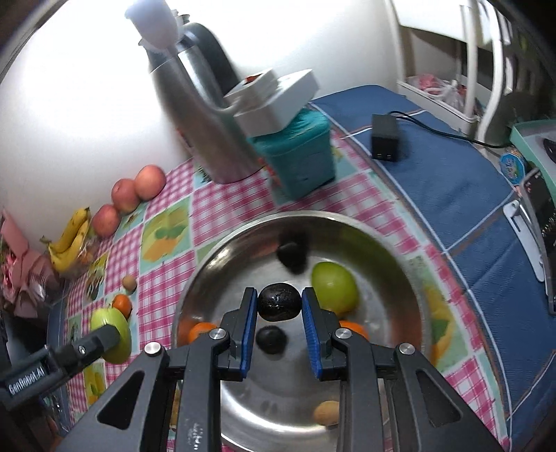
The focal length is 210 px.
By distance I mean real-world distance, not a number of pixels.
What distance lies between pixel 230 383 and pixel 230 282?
109 mm

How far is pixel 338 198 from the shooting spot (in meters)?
0.242

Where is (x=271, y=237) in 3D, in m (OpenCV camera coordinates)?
(-0.005, -0.001, 0.220)

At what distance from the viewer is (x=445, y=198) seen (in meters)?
0.191

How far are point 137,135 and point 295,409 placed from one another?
51.9 cm

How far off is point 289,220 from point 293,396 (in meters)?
0.168

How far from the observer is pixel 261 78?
0.496 feet

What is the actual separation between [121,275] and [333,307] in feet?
1.189

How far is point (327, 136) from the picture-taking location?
0.199 meters

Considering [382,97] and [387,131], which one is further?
[382,97]

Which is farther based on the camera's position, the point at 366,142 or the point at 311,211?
the point at 366,142

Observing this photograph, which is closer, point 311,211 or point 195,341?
point 195,341

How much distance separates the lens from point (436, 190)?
19.9cm

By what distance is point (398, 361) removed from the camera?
0.058 meters

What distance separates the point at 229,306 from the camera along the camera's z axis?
8.51 inches

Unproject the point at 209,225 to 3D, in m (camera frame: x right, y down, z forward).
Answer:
(-0.095, -0.020, 0.287)

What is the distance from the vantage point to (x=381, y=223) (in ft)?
0.678

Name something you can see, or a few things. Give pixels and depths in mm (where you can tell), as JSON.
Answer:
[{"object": "orange", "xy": [201, 330]}, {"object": "small dark fruit", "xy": [279, 301], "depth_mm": 110}, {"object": "steel bowl", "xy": [382, 278], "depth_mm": 168}, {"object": "tan fruit", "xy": [327, 412], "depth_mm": 121}]
